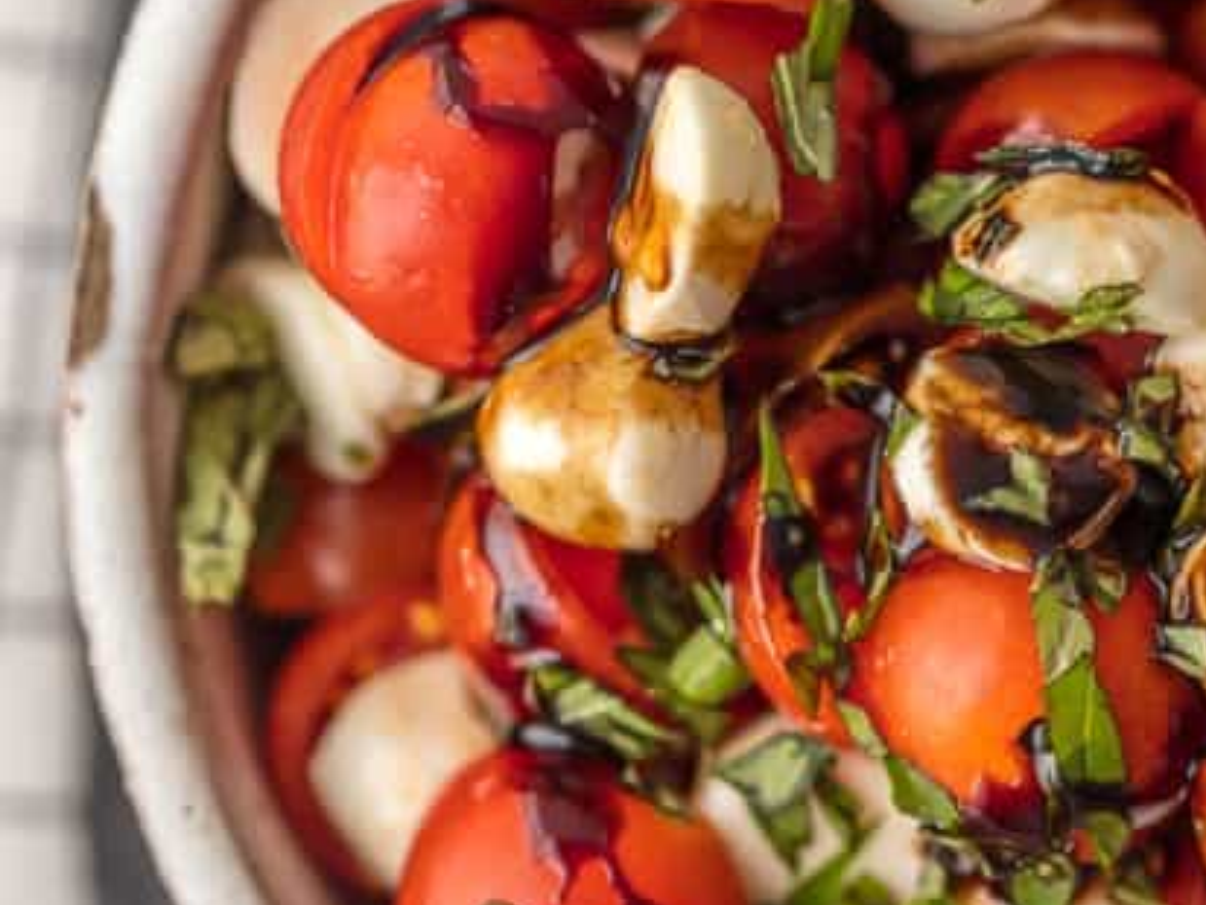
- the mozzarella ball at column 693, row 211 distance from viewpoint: 33.4 centimeters
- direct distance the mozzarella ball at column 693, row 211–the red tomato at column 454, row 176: 2.1 centimeters
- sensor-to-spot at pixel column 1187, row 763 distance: 35.1 centimeters
